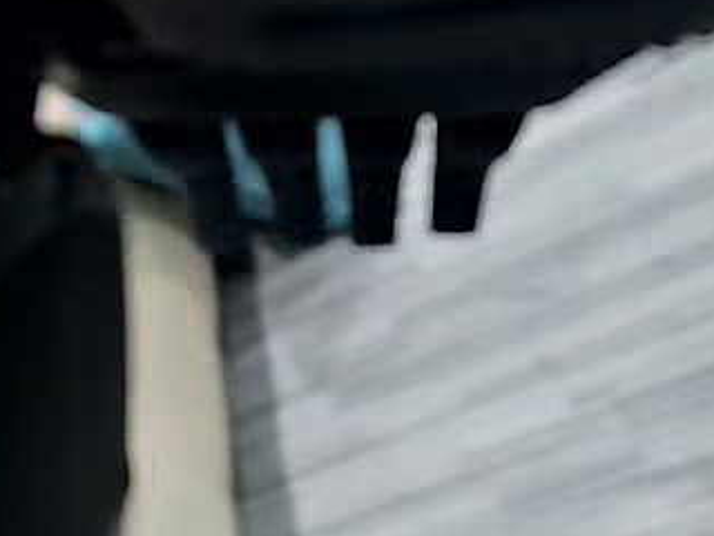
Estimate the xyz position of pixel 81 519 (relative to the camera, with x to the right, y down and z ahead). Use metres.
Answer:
(-0.037, 0.034, 0.094)

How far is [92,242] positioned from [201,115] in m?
0.02

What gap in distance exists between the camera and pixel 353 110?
0.08 m

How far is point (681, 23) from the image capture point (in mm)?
58

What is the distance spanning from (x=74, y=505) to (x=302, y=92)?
0.206ft

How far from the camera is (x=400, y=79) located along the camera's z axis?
0.230ft

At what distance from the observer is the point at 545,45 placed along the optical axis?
6.1 cm

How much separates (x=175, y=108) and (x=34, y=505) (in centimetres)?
5.1

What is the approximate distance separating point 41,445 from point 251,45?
0.183 feet

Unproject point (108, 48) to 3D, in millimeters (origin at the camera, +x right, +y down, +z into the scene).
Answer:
(-23, -21, 63)

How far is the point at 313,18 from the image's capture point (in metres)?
0.06

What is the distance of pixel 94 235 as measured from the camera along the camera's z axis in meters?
0.09

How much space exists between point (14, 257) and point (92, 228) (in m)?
0.01

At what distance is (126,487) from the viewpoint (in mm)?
108

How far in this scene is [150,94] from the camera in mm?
72

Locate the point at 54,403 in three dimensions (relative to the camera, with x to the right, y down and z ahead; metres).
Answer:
(-0.037, 0.016, 0.084)

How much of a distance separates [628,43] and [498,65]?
13 mm

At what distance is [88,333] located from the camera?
89 millimetres
